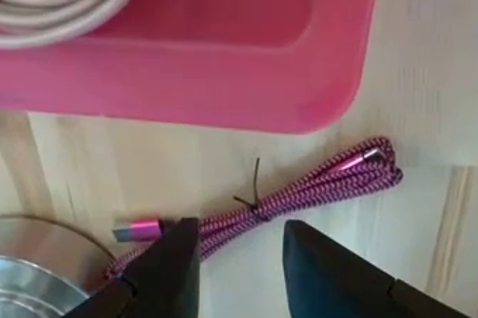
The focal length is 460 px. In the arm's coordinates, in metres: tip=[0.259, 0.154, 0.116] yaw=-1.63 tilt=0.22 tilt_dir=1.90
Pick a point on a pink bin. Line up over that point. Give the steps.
Pink bin: at (231, 48)
Spot straight below the gripper: (282, 103)
Error right in the picture ≈ -0.025 m
Error up in the picture ≈ 0.026 m
Picture right, in the arm's axes = (cos(yaw), sin(yaw)) = (cos(-1.63), sin(-1.63)) = (-0.059, -0.998)
Picture up, in the arm's axes = (-sin(yaw), cos(yaw)) = (0.998, -0.059)
Move = error right · picture right + error up · picture up = -0.025 · (-0.059, -0.998) + 0.026 · (0.998, -0.059) = (0.027, 0.023) m
Goal = tip + move = (0.259, 0.154) + (0.027, 0.023) = (0.286, 0.177) m
Distance to move = √(0.027² + 0.023²) = 0.035 m
Lined up already (within 0.02 m)? 0.035 ≥ 0.02, so no
